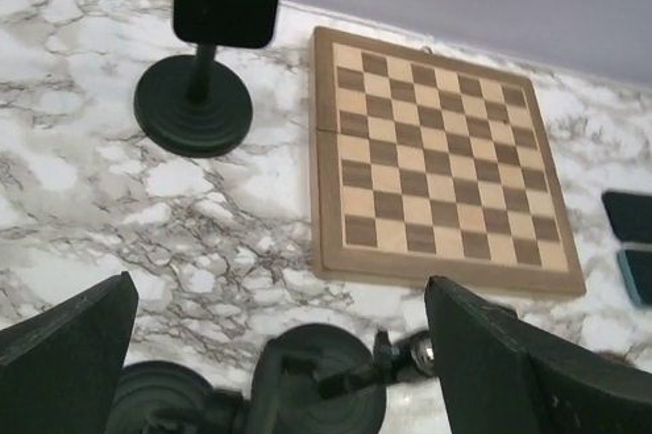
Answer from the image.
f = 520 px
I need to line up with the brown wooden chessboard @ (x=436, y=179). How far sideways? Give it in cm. Right by 14.5 centimetres.
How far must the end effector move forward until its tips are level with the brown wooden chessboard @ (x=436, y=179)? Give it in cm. 29.1 centimetres.
